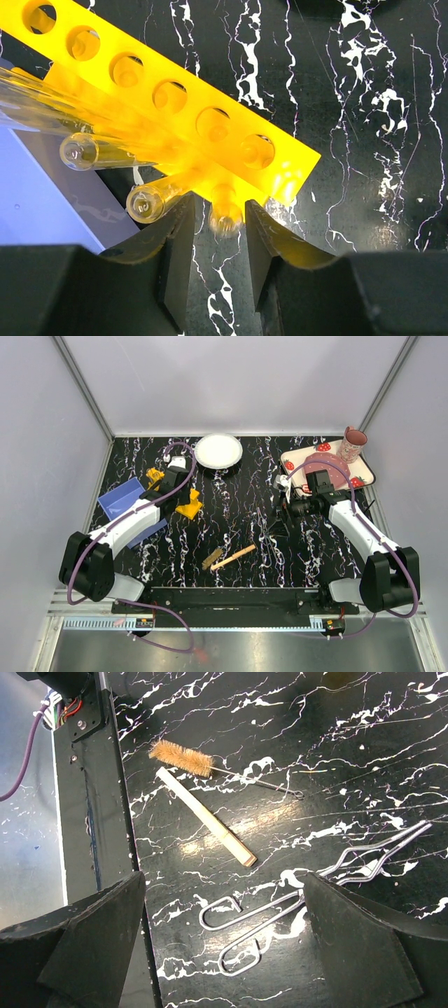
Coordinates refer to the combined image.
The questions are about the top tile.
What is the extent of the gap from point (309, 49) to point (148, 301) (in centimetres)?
26.0

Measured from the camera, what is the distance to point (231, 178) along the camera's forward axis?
236 millimetres

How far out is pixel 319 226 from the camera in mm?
259

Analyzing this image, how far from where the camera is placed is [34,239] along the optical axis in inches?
10.20

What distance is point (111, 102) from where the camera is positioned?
238 millimetres

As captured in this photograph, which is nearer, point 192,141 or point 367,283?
point 367,283

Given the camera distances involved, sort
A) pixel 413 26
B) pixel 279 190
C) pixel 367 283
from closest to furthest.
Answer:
1. pixel 367 283
2. pixel 279 190
3. pixel 413 26

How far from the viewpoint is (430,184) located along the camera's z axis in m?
0.257

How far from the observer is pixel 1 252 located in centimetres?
3.4

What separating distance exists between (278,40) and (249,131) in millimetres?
136

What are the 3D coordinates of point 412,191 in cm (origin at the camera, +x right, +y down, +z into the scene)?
(17.8, 2.0, 25.7)

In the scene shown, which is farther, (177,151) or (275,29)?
(275,29)

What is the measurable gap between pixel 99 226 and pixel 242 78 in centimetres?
17.7

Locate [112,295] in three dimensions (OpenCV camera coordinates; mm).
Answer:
(-20, 22, 48)

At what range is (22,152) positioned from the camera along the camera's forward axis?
257 millimetres

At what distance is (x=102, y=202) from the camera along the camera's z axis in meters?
0.229

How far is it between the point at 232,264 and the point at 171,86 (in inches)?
6.85
